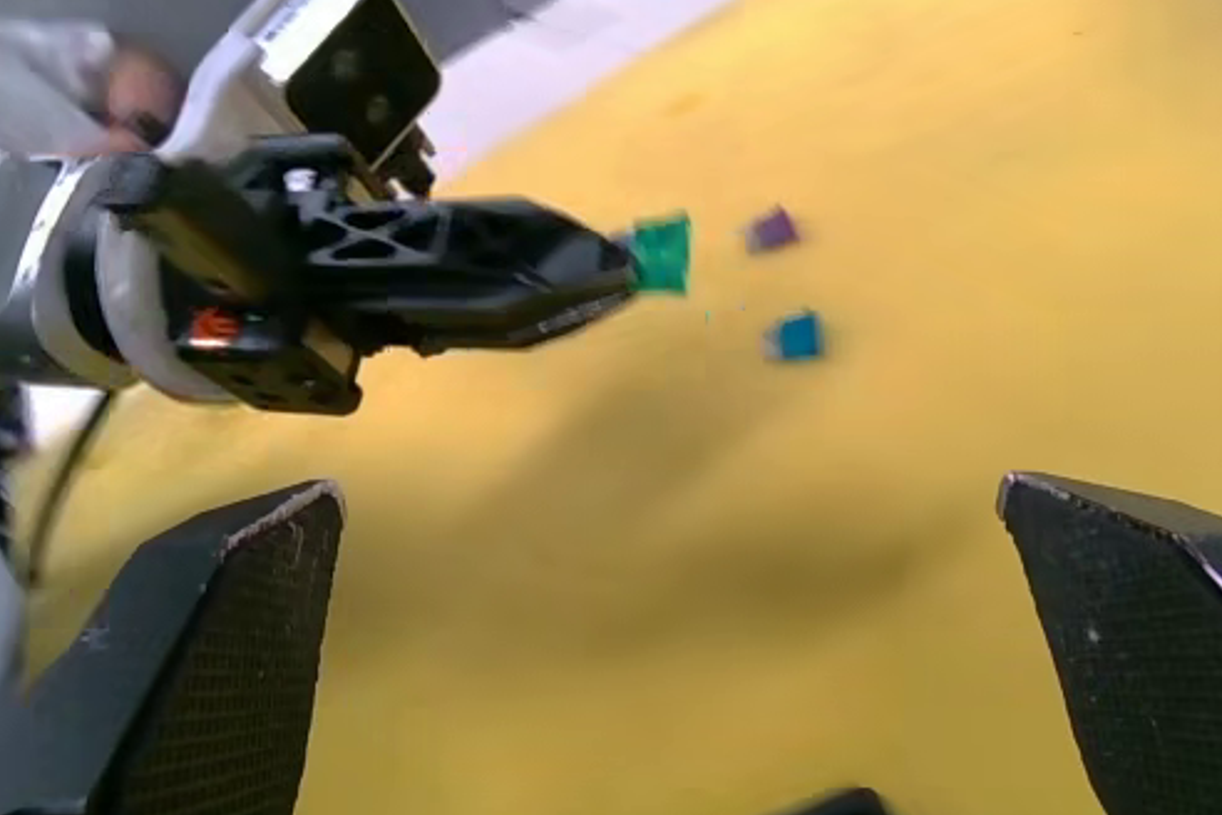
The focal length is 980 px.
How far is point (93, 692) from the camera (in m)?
0.061
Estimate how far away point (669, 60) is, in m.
0.510
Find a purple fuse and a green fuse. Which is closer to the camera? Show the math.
Purple fuse: at (771, 232), depth ≈ 35.3 cm
Green fuse: at (661, 242), depth ≈ 20.8 cm
Compare the depths: 20.8 < 35.3
Closer to the camera: green fuse
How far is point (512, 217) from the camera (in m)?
0.210
